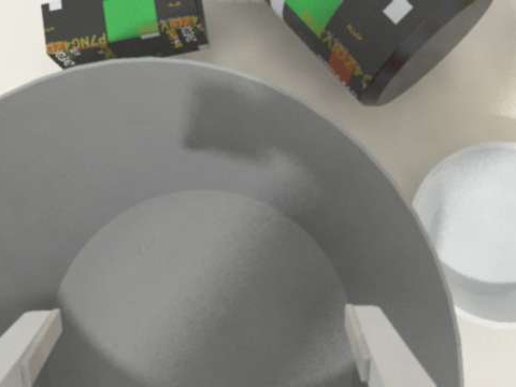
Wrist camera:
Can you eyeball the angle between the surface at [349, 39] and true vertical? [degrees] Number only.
37
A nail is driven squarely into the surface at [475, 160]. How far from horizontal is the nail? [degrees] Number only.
20
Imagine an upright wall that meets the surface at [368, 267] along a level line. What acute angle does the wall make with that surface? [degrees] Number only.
12
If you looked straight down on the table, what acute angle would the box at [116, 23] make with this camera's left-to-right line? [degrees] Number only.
10
